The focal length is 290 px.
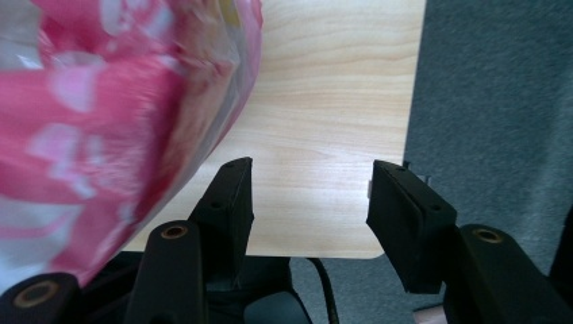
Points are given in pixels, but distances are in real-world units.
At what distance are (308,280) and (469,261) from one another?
1113 millimetres

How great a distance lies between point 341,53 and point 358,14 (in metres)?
0.040

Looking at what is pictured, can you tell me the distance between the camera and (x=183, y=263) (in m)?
0.059

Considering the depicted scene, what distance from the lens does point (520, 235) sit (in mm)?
1047

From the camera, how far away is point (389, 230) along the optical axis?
9.0cm

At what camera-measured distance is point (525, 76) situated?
91.5 centimetres

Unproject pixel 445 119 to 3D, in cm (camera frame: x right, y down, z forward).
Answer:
(51.4, -13.7, 94.2)

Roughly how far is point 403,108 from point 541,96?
36.88 inches

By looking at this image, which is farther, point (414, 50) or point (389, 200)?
point (414, 50)

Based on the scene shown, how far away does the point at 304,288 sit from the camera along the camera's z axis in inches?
43.32

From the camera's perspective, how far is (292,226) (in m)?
0.354

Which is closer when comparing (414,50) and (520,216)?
(414,50)

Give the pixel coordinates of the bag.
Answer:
(114,135)

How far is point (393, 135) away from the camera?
32.4 cm

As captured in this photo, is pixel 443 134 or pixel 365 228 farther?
pixel 443 134

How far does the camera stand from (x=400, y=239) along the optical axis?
83 mm

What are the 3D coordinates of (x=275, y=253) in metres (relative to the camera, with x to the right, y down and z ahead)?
(-0.013, 0.113, 0.363)

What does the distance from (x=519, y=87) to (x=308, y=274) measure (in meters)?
0.941
